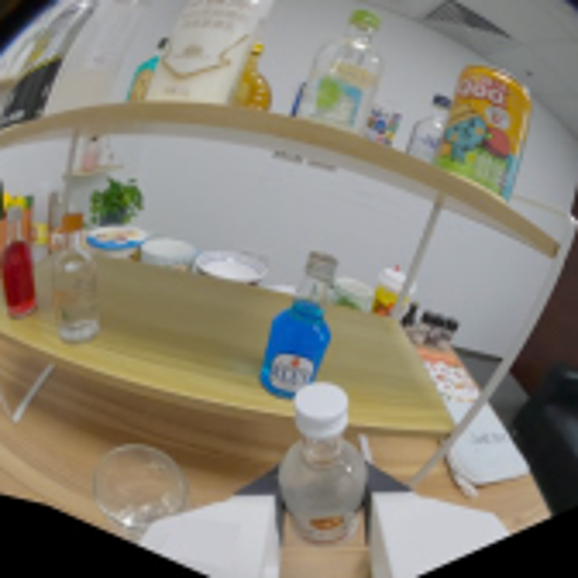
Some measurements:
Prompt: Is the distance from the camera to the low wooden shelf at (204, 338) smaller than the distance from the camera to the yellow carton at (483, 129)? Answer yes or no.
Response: No

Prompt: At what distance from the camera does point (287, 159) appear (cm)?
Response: Around 182.0 cm

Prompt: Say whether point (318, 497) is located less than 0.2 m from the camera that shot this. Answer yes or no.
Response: Yes

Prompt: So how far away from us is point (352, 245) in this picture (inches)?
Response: Around 80.6 in

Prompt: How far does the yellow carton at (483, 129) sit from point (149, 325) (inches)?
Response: Around 11.2 in

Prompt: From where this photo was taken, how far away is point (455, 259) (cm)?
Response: Around 207.4 cm

